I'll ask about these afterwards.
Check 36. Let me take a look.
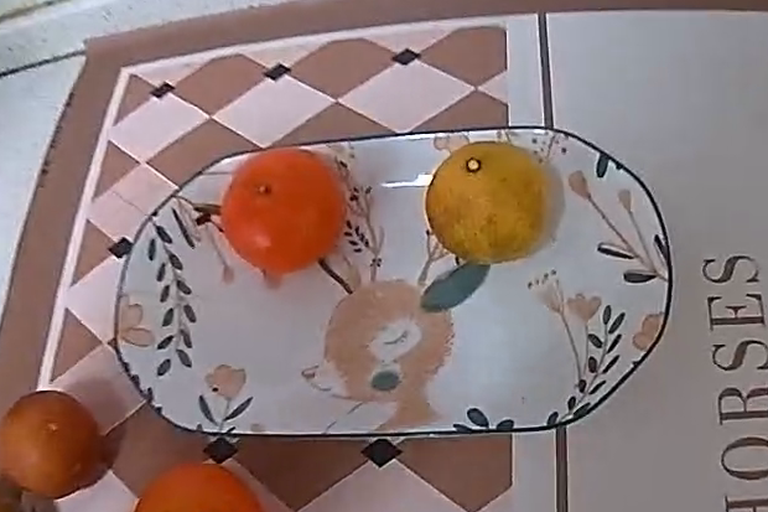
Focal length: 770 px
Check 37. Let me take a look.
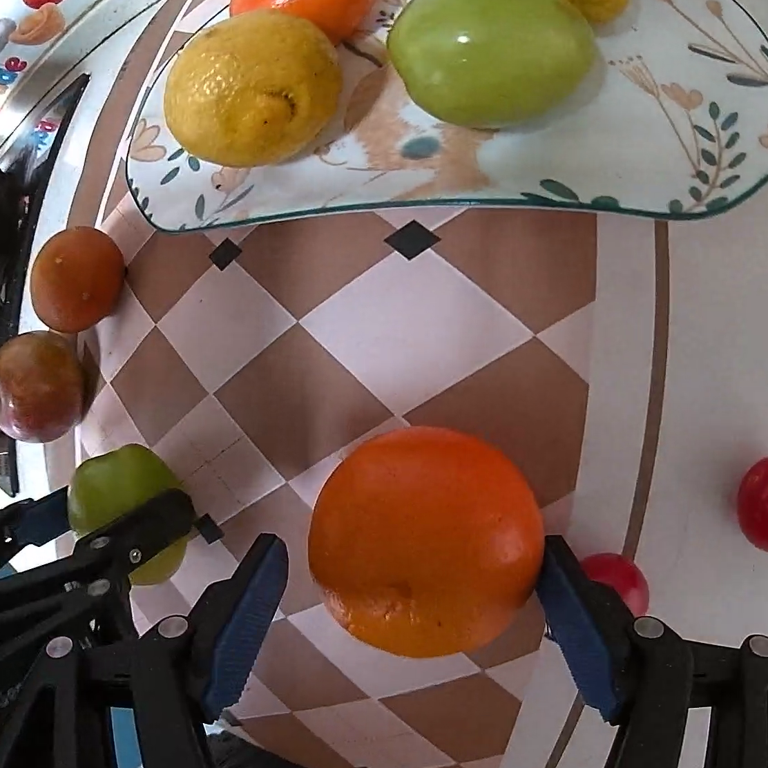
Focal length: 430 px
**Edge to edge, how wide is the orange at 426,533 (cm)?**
6.0 cm

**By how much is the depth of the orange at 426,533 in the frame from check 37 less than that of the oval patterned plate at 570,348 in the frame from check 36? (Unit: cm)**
26.4 cm

